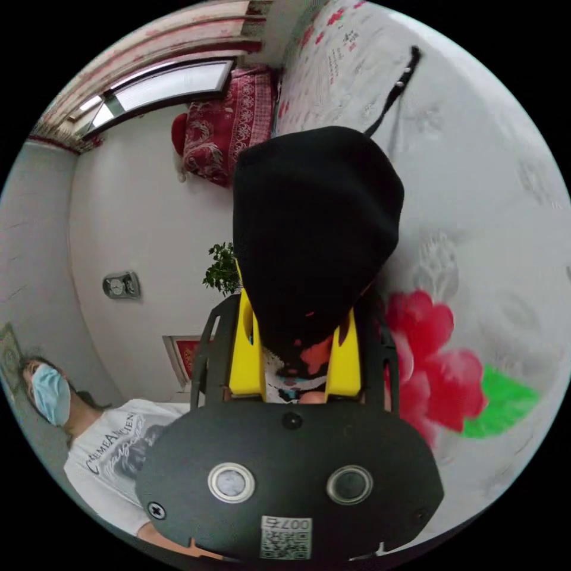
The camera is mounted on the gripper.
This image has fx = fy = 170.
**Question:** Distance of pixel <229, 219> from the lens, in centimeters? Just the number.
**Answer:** 129.6

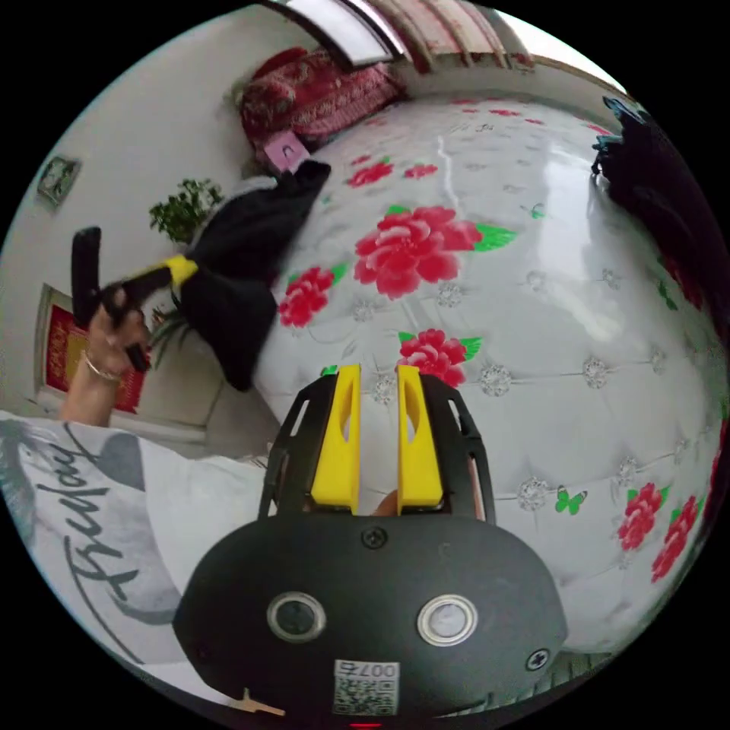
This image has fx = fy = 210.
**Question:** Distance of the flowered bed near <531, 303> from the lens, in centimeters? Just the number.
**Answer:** 18.1

